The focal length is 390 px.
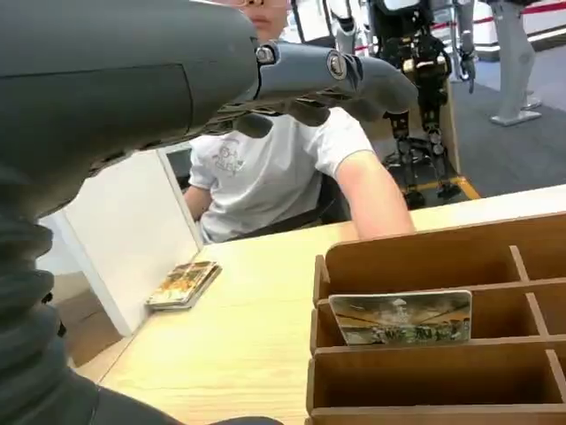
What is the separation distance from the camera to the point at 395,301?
0.446ft

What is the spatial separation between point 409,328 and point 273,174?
0.51 meters

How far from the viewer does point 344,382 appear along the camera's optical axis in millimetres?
166

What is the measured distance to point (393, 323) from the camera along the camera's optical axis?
14.5 centimetres

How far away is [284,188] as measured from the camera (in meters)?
0.65

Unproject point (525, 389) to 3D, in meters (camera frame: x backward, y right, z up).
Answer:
(-0.147, 0.098, -0.071)

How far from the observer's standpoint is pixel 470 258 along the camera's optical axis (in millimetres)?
182

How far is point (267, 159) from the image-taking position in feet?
2.09

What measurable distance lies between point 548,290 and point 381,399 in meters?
0.09

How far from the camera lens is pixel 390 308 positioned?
0.457ft

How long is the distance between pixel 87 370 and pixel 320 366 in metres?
0.31

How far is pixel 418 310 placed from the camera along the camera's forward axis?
137 mm

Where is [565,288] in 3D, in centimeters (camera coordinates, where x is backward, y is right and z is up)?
(-14.8, 11.6, -3.1)

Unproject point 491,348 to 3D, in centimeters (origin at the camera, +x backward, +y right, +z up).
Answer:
(-14.0, 7.9, -5.2)

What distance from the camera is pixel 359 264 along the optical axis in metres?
0.20
